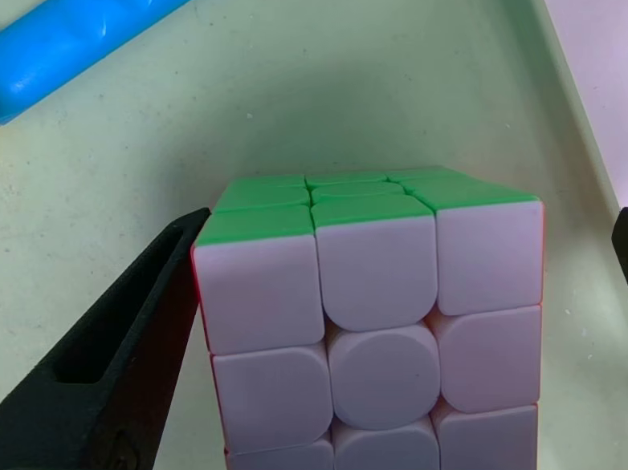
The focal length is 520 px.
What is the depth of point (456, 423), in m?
0.095
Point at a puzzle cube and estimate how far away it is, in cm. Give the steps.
Location: (370, 342)
Endpoints: (332, 382), (439, 373)
Size in the image = √((439 − 332)² + (382 − 373)²) = 107 px
Physical size ≈ 1.9 cm
Distance = focal length × physical size / size in the image = 520 × 1.9 / 107 = 9.2 cm
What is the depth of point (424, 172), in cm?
12.4
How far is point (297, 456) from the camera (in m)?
0.090
